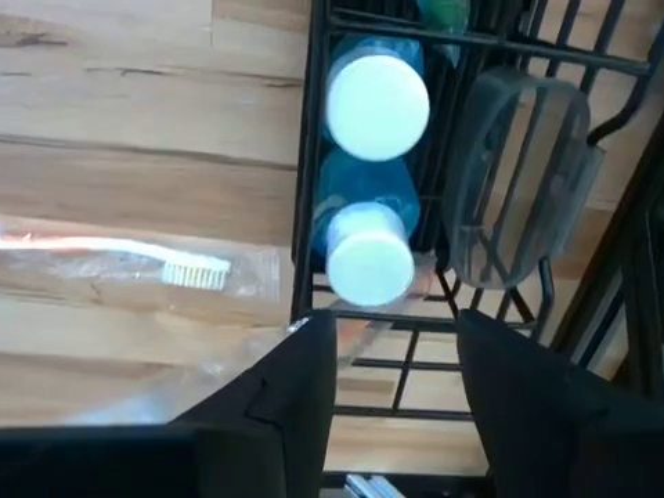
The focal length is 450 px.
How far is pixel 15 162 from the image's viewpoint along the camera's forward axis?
0.202m

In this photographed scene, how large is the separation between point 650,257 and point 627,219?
0.091 ft

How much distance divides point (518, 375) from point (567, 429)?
0.014 metres

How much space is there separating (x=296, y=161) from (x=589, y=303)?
0.171 m

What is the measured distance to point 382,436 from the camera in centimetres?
29.7

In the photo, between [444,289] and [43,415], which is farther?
[43,415]

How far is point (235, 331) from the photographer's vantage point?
0.825 feet

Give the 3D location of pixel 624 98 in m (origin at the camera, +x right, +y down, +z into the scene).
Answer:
(0.129, -0.066, 0.187)

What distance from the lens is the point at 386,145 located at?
0.310 feet

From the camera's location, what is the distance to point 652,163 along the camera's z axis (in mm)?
196

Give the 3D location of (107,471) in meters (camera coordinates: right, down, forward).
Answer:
(-0.018, 0.017, 0.036)

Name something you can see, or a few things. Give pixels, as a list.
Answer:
- black wire holder [320, 180]

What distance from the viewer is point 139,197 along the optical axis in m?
0.211

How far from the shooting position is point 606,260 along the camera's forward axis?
0.222 m

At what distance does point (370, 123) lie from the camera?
93 mm

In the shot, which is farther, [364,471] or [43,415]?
[364,471]

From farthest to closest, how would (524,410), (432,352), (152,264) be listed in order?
1. (432,352)
2. (152,264)
3. (524,410)
